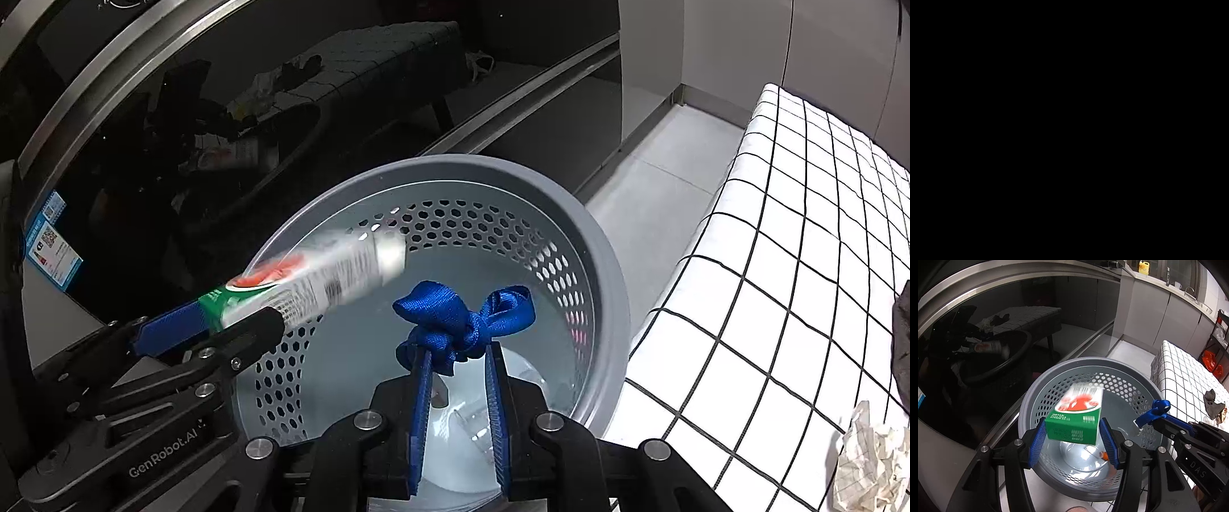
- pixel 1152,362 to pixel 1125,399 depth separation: 20.6 cm
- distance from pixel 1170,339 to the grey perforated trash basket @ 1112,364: 112.8 cm
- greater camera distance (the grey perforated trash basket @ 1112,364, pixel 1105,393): pixel 1105,393
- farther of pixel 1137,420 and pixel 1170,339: pixel 1170,339
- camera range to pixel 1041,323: 22.3 cm
